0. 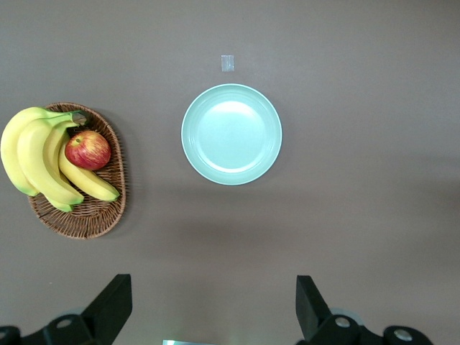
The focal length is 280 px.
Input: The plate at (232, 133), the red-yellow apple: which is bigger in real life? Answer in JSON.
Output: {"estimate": "plate"}
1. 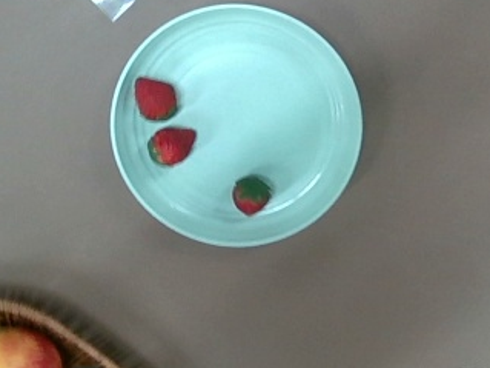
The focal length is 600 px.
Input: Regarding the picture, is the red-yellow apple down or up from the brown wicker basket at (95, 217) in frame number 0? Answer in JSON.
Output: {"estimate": "up"}
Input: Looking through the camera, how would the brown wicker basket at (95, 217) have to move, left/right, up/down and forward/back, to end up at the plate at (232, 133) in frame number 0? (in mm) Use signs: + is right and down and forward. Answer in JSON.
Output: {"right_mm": 297, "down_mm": -176, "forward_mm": -34}
